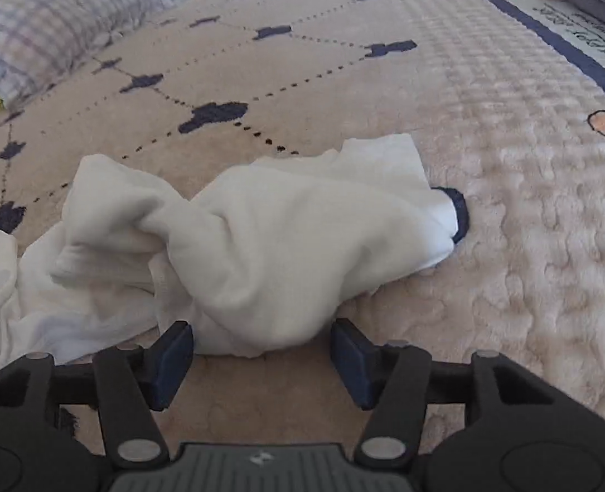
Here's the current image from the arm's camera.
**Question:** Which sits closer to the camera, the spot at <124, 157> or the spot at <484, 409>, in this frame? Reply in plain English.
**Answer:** It's the spot at <484, 409>.

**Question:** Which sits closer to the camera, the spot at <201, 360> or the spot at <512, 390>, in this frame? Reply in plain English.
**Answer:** It's the spot at <512, 390>.

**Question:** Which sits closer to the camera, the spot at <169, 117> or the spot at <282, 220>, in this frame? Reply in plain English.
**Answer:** It's the spot at <282, 220>.

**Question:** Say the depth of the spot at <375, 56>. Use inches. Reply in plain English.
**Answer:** Roughly 15.6 inches from the viewpoint.

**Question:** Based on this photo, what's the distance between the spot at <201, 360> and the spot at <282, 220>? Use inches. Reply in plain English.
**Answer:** roughly 2.6 inches

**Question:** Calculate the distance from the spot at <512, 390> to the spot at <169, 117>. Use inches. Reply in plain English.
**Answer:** Roughly 14.7 inches in a straight line.

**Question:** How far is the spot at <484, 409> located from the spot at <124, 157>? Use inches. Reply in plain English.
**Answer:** Looks like 13.2 inches.

